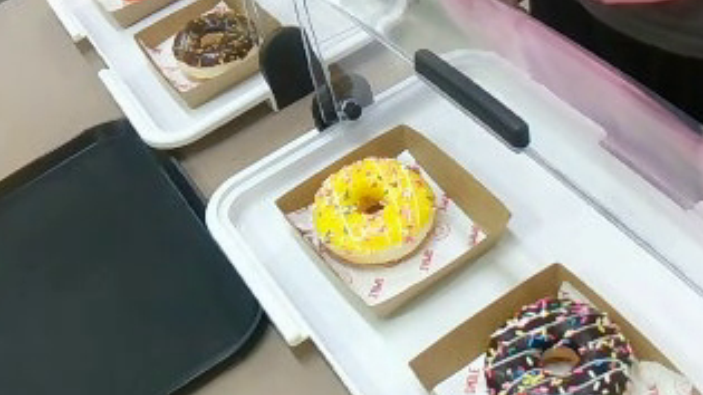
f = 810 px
* **width across the yellow donut:** 3.6 in
* **distance between the black tray at pixel (90, 297) and the yellow donut at pixel (371, 213):** 9.9 in
